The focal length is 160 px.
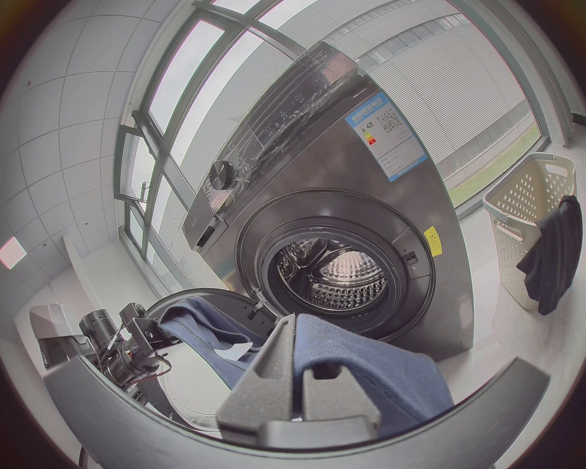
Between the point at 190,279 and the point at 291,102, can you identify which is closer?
the point at 291,102

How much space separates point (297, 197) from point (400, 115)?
19.9 cm

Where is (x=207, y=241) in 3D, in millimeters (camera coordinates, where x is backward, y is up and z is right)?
(-411, -21, -239)

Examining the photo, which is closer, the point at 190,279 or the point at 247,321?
the point at 247,321

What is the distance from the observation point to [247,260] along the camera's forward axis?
39.4 centimetres

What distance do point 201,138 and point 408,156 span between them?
162.2 centimetres

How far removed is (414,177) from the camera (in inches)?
7.20

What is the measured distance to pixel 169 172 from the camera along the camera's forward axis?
4.393ft

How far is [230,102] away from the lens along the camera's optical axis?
0.986 metres

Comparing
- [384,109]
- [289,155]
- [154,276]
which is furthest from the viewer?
[154,276]

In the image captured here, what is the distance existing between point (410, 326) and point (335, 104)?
466 mm

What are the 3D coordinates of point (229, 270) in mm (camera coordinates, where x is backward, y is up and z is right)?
(-436, -105, -187)

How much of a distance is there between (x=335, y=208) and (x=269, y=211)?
12.3 cm

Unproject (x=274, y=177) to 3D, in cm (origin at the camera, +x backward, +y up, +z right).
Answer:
(-26.0, 9.6, -3.1)

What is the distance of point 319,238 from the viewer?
285 millimetres

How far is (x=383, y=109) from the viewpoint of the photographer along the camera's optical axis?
16.1 centimetres

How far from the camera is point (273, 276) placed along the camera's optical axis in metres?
0.427

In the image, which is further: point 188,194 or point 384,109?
point 188,194

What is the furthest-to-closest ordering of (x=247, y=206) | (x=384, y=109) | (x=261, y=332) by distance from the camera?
(x=261, y=332), (x=247, y=206), (x=384, y=109)

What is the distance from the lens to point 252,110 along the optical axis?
22.4 cm

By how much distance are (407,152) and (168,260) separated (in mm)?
3160

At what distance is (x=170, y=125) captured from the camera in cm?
116.2

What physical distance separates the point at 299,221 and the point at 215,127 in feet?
4.547
